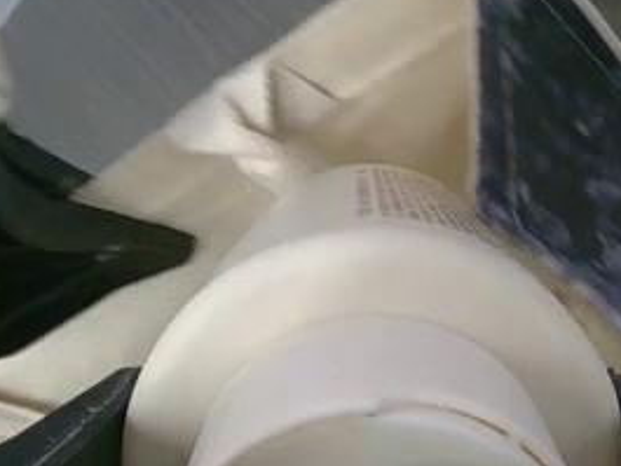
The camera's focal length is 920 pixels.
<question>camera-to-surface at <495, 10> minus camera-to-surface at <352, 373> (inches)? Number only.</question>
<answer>4.8</answer>
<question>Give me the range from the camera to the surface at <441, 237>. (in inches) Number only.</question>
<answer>4.4</answer>
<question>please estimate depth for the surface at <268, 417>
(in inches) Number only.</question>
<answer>3.5</answer>
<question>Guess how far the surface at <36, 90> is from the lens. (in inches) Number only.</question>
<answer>28.1</answer>
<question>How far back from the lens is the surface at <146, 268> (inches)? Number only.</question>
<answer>12.9</answer>
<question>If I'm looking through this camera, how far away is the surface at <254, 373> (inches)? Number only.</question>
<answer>4.2</answer>
